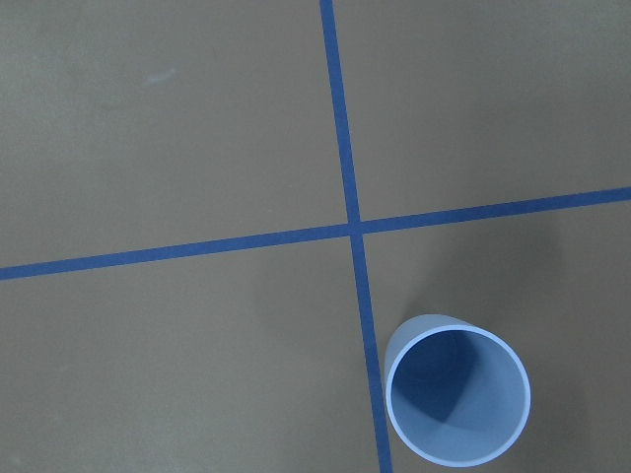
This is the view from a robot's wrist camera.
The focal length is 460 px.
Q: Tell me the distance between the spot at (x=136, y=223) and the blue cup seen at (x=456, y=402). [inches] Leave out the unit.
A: 11.1
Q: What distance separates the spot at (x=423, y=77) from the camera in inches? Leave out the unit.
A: 14.1
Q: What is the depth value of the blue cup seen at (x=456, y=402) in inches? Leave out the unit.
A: 12.6
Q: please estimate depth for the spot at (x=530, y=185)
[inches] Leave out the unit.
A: 13.9
